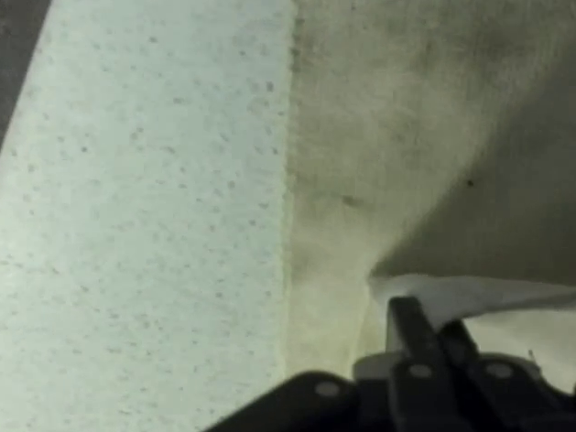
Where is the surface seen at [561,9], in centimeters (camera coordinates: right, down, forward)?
(7.9, -5.9, 19.7)

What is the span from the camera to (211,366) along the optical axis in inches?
10.50

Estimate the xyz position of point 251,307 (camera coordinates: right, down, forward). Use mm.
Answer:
(-14, 35, 252)

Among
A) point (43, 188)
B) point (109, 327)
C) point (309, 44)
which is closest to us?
point (309, 44)

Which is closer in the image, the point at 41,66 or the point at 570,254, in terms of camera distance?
the point at 41,66

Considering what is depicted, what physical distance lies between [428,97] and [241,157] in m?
0.063

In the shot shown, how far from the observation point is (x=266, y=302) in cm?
25.0

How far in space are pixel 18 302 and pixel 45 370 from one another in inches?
1.34

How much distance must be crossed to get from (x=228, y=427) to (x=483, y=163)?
0.144 metres

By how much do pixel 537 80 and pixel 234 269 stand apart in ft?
0.391

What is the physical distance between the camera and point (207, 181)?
229 millimetres

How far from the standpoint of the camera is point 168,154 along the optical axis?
0.226 meters

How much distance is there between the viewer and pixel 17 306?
0.259 m

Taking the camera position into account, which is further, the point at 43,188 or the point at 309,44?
the point at 43,188

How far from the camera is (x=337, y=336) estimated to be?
253mm

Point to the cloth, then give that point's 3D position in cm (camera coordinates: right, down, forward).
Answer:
(438, 90), at (4.6, -3.9, 20.9)

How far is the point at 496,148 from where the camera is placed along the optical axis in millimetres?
218

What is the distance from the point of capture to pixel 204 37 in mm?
207
